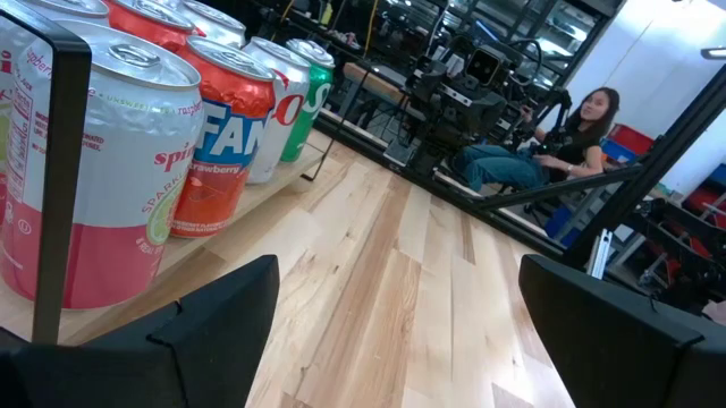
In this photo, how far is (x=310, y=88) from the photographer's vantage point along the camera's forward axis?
1.246 feet

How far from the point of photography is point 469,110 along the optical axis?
583mm

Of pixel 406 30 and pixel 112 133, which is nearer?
pixel 112 133

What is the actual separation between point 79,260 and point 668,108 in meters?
4.762

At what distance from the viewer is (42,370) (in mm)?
37

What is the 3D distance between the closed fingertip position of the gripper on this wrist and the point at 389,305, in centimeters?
30.9

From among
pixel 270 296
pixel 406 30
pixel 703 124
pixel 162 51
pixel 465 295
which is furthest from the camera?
pixel 406 30

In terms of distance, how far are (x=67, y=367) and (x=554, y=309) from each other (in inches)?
3.71

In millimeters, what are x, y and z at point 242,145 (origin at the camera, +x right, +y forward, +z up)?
(-83, 245, 42)

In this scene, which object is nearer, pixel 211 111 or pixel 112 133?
pixel 112 133

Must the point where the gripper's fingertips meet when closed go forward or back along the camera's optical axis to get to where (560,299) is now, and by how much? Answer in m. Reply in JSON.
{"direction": "back", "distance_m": 0.022}

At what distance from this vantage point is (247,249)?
375 millimetres

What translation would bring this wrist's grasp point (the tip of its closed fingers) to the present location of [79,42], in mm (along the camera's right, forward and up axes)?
(-99, 3, 70)

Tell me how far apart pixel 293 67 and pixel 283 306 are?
0.709ft

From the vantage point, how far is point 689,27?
11.511 feet

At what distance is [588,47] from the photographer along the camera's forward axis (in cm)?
392.8

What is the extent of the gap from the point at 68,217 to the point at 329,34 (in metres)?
3.769

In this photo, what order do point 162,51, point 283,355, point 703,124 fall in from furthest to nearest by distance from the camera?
point 703,124
point 283,355
point 162,51

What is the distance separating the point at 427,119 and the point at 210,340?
0.582m

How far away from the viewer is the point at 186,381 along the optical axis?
0.204 ft

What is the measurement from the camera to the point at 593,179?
718 millimetres

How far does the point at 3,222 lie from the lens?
0.532ft

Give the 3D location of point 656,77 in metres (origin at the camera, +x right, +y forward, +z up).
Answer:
(2.908, 3.643, 1.307)

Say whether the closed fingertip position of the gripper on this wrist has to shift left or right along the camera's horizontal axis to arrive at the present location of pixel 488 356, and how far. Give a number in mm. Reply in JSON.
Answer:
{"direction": "right", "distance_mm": 127}

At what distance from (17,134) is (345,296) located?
11.56 inches

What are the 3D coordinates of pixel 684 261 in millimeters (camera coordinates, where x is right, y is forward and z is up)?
(677, 772, -114)

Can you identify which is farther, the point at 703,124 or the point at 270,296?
the point at 703,124
